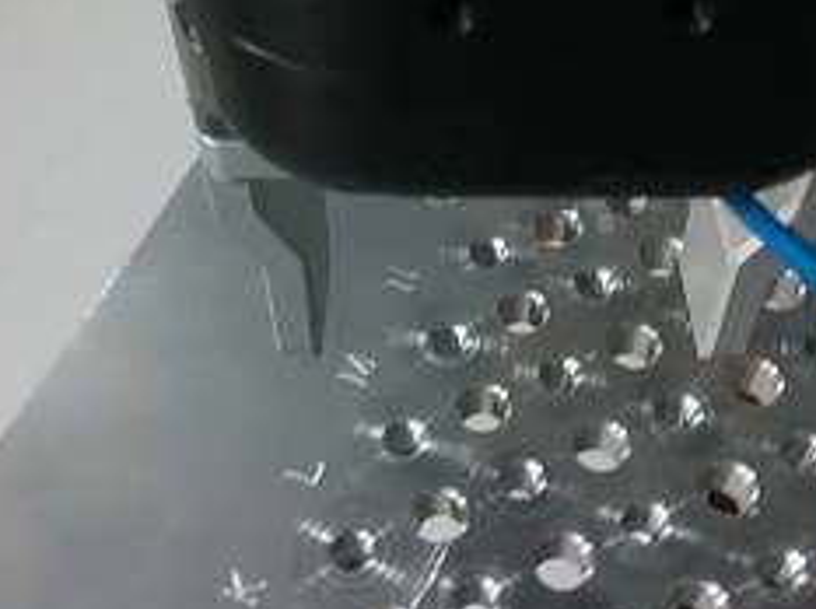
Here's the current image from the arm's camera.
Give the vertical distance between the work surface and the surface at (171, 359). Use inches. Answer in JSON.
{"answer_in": 0.0}
